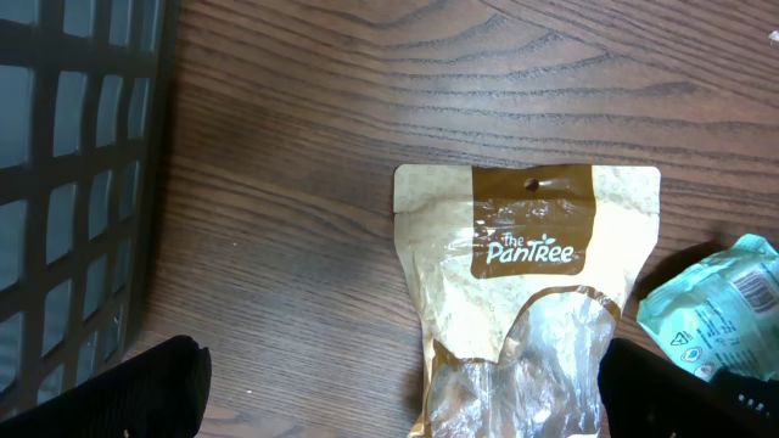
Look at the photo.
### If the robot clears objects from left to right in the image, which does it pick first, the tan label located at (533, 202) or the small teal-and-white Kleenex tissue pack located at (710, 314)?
the tan label

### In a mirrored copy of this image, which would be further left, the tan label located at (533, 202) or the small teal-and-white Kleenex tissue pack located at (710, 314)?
the small teal-and-white Kleenex tissue pack

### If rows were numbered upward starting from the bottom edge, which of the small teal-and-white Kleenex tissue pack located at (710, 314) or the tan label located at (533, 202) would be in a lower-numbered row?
the small teal-and-white Kleenex tissue pack

